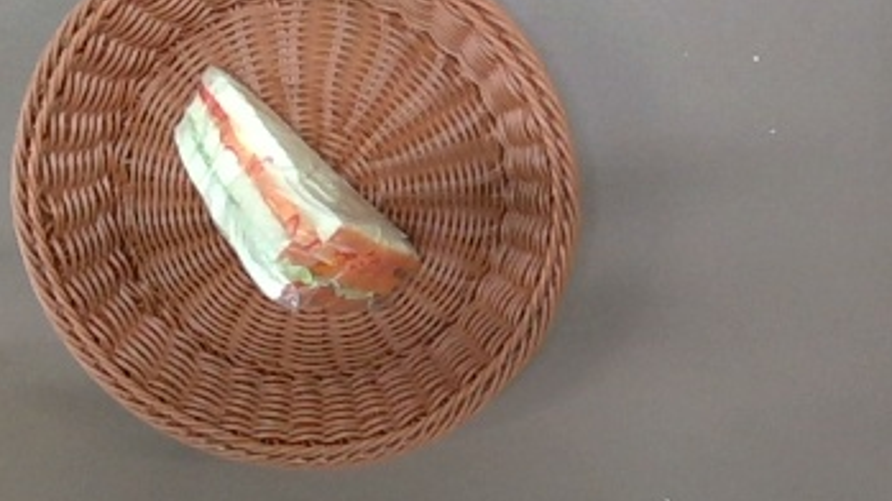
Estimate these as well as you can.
How big is the sandwich located at [284, 195] along its longest side? (Unit: centimetres) Answer: Maybe 13.9 cm.
How far away does the sandwich located at [284, 195] sit from the point where this was shot? (Unit: centimetres) Answer: 45.8 cm.
I'd like the distance from the camera to the basket located at [108, 277]. (Unit: centimetres) Answer: I'd estimate 55.3 cm.
